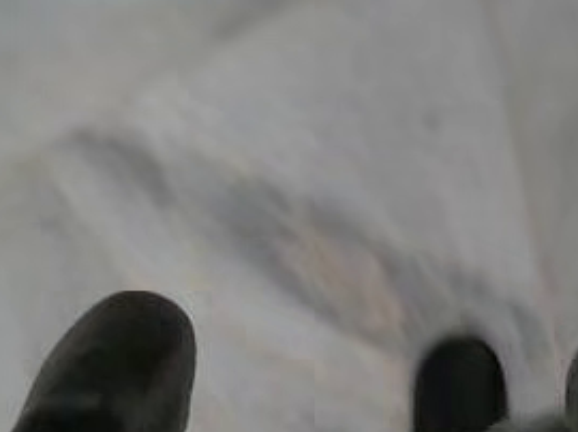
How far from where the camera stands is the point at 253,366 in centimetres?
65.9

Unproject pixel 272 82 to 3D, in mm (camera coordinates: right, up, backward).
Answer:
(-12, 99, -680)

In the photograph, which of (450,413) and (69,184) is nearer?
(450,413)

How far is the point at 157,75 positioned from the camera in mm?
686

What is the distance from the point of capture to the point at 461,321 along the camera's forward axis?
0.65 m

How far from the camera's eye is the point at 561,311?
65.0 centimetres

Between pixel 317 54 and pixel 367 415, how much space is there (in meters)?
0.28

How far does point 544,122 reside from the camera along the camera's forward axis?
2.181 feet

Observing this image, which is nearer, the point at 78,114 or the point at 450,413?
the point at 450,413

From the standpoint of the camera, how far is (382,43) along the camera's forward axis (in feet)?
2.23

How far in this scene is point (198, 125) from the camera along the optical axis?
0.68 meters

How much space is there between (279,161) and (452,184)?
13.2 cm

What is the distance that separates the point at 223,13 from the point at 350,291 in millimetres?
232

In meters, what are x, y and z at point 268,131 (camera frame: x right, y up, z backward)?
(-0.016, 0.062, -0.677)

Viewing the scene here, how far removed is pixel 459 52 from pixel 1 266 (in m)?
0.39

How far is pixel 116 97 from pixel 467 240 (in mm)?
288

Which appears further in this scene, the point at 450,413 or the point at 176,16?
the point at 176,16

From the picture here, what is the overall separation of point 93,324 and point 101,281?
59.0cm

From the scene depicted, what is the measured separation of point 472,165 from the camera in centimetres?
66.5

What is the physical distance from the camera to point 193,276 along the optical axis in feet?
2.19

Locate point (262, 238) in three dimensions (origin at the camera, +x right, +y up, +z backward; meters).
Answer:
(-0.021, -0.018, -0.669)
